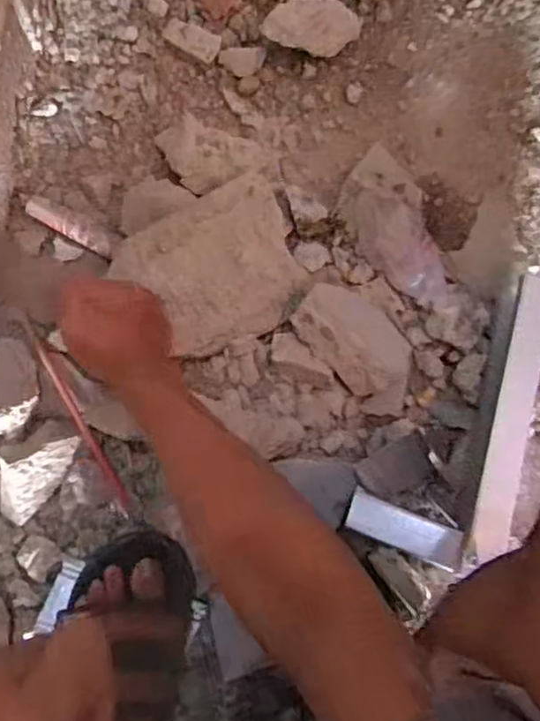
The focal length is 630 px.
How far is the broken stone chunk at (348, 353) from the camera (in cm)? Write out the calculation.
Opposite edges: (307, 293), (404, 401)
Actual span: about 14.7 cm
Span in pixels = sqrt((404 - 307)^2 + (401 - 293)^2) = 145 px
Distance from the camera = focal length * actual span / span in pixels = 630 * 14.7 / 145 = 63.9 cm
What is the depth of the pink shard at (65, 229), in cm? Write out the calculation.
Opposite edges: (24, 201), (114, 247)
Actual span: about 10.5 cm
Span in pixels = sqrt((114 - 24)^2 + (247 - 201)^2) = 101 px
Distance from the camera = focal length * actual span / span in pixels = 630 * 10.5 / 101 = 65.5 cm
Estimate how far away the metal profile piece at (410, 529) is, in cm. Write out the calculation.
Opposite edges: (348, 506), (462, 555)
Actual span: about 11.3 cm
Span in pixels = sqrt((462 - 348)^2 + (555 - 506)^2) = 124 px
Distance from the camera = focal length * actual span / span in pixels = 630 * 11.3 / 124 = 57.4 cm
